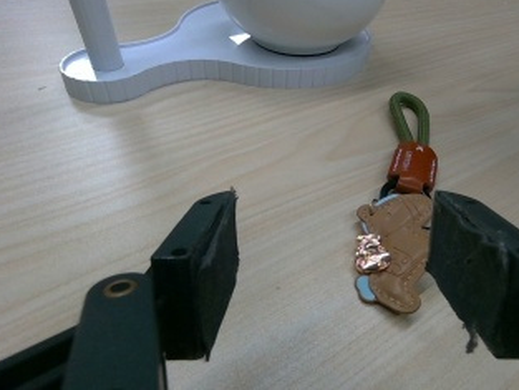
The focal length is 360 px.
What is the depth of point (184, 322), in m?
0.068
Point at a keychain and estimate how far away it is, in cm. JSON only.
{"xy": [393, 241], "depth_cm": 15.6}
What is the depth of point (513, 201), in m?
0.198
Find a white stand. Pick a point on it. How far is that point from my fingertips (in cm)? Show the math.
Where the fingertips would meet: at (335, 214), depth ≈ 11.4 cm
White stand: at (206, 50), depth ≈ 26.7 cm
Ahead = object depth − fingertip depth = 26.7 − 11.4 = 15.3 cm
Right of the fingertips ≈ -8.3 cm
Down from the fingertips ≈ -11.2 cm
Total distance = √(ahead² + right² + down²) = √(15.3² + (-8.3)² + (-11.2)²) = 20.7 cm
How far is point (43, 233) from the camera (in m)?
0.155
